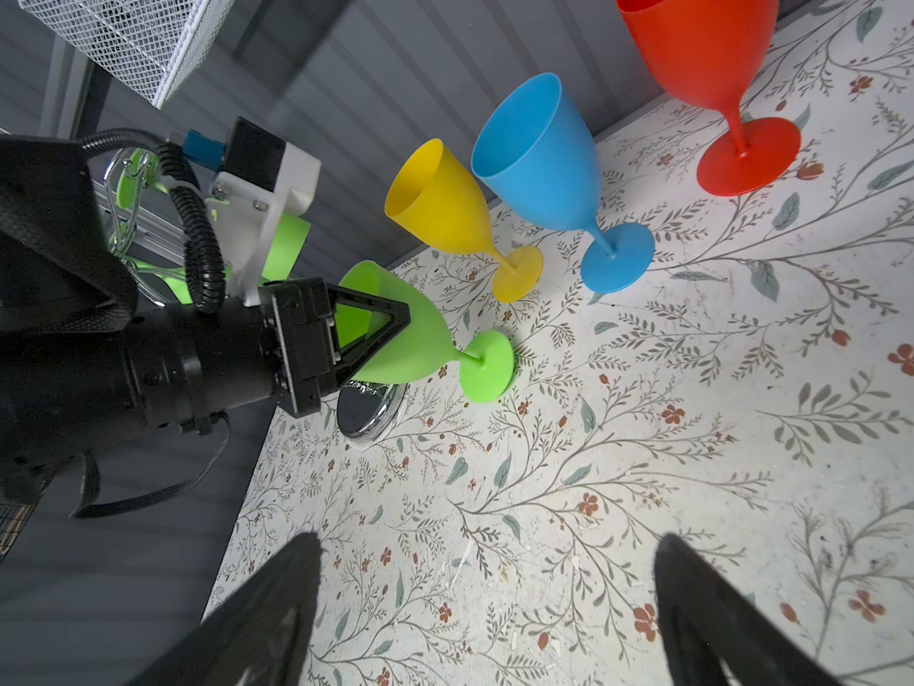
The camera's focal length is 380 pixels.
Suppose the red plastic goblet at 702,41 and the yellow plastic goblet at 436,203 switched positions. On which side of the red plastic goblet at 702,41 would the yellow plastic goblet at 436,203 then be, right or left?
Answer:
right
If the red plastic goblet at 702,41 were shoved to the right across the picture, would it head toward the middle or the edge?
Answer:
the edge
